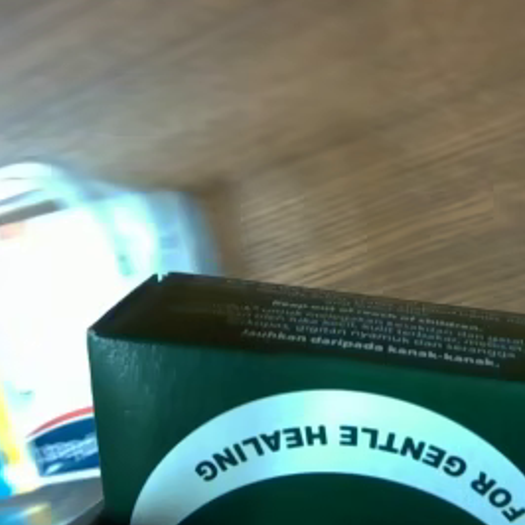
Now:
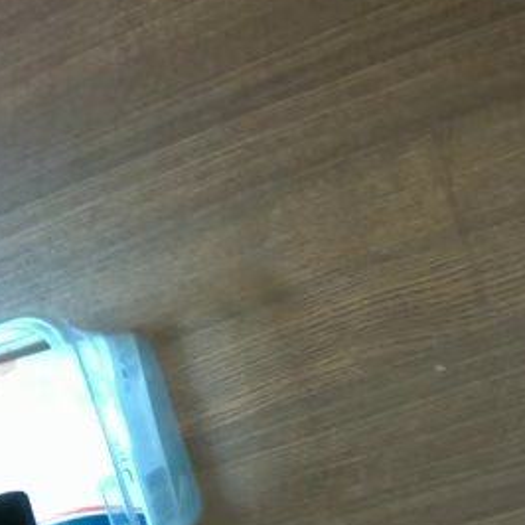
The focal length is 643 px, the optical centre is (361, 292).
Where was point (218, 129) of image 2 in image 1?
out of view
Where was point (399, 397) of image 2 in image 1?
out of view
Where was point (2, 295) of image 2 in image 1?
[44, 115]
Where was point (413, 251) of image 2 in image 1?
out of view
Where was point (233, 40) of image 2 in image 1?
out of view
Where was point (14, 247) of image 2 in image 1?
[53, 52]
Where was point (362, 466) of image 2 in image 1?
hidden
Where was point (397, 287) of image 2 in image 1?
out of view
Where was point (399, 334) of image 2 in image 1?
out of view
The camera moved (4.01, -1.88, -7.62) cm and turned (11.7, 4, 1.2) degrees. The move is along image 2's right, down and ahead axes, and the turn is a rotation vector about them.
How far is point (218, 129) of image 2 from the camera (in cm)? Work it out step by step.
Same point in image 1: out of view, so can't triangulate
Depth ≈ 34.5 cm
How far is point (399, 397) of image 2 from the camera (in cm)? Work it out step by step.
Same point in image 1: out of view, so can't triangulate
Depth ≈ 33.3 cm
